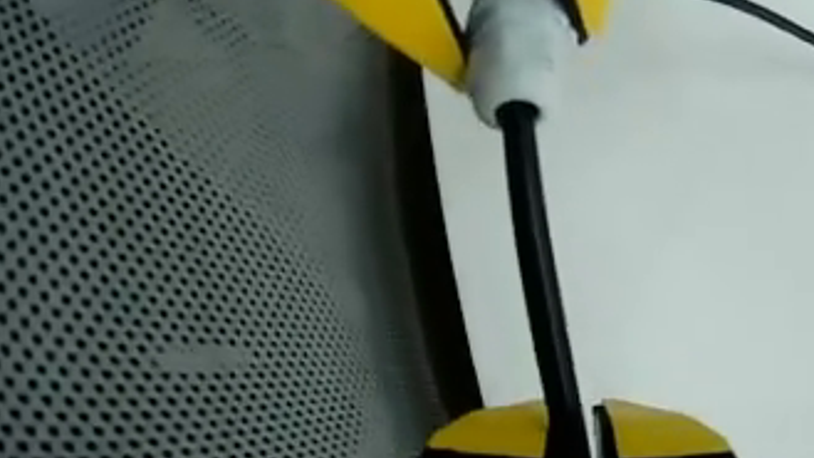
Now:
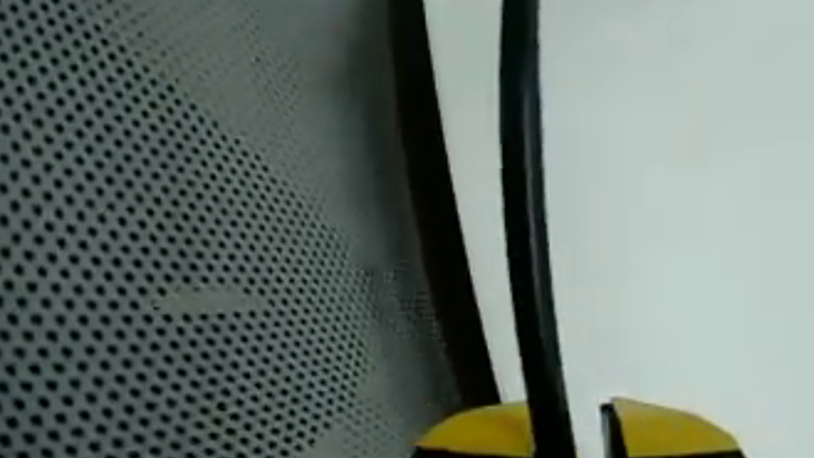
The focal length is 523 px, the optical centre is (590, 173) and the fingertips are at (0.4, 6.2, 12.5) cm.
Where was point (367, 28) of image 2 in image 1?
[365, 93]
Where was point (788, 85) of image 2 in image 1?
[768, 162]
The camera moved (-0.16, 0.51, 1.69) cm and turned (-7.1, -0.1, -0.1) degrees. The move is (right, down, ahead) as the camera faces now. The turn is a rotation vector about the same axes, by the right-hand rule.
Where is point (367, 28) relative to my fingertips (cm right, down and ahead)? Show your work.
In image 1: (365, 93)
Lens distortion: too large to triangulate
Depth ~ 19.4 cm
Right of the camera ~ -9.1 cm
Down from the camera ~ -5.9 cm
From the fingertips = (right, down, depth) - fingertips = (-9.1, -5.9, 19.4) - (0.4, 6.2, 12.5) = (-9.5, -12.1, 6.9) cm
Would the fingertips close on that exact spot? no
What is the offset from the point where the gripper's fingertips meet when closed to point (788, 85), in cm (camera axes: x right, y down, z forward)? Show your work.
In image 1: (768, 162)
Lens distortion: too large to triangulate
Depth ~ 21.7 cm
Right of the camera ~ 8.7 cm
Down from the camera ~ -3.9 cm
From the fingertips = (right, down, depth) - fingertips = (8.7, -3.9, 21.7) - (0.4, 6.2, 12.5) = (8.3, -10.1, 9.2) cm
Would the fingertips close on that exact spot? no
